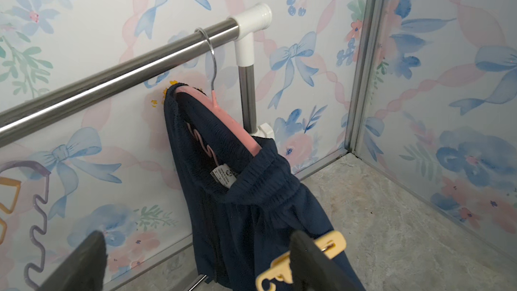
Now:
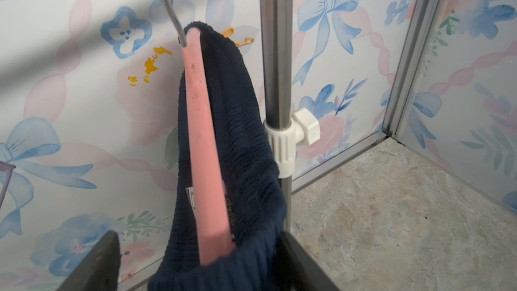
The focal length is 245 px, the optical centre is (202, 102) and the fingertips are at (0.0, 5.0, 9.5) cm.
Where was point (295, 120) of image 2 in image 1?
[261, 129]
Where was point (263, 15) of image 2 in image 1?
[240, 76]
